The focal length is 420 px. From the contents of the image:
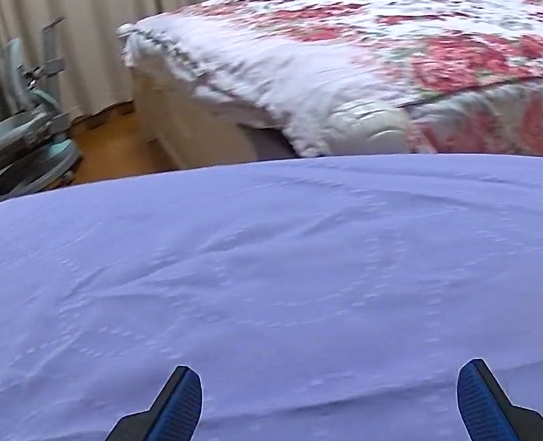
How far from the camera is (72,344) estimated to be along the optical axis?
231 mm

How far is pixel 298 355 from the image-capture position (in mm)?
201

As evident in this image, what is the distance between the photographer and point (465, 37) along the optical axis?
2.124ft

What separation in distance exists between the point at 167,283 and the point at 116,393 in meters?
0.082

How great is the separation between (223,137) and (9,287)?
57.0cm

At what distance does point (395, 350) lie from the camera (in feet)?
0.632

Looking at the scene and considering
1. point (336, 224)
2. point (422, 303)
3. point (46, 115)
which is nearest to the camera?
point (422, 303)

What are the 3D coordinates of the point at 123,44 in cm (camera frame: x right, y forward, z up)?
(-72.0, 179.7, 84.1)

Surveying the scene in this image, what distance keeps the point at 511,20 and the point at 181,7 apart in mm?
2077

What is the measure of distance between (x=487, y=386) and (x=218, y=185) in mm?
288

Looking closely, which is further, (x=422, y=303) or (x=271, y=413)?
(x=422, y=303)

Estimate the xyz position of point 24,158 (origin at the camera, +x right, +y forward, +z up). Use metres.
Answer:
(-1.284, 1.888, 0.346)

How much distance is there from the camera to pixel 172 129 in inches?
60.84

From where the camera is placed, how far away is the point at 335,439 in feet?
0.527

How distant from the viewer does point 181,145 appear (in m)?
1.462

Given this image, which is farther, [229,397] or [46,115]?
[46,115]

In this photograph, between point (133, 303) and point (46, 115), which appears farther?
point (46, 115)

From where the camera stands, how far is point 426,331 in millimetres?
198

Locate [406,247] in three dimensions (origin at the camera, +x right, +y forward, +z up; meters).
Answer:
(0.084, 0.252, -0.016)

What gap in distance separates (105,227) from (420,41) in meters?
0.556

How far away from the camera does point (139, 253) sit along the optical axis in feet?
0.962

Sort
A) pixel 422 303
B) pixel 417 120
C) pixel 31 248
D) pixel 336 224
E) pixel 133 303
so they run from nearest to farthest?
pixel 422 303 → pixel 133 303 → pixel 336 224 → pixel 31 248 → pixel 417 120

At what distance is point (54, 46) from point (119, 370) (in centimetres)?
213.8
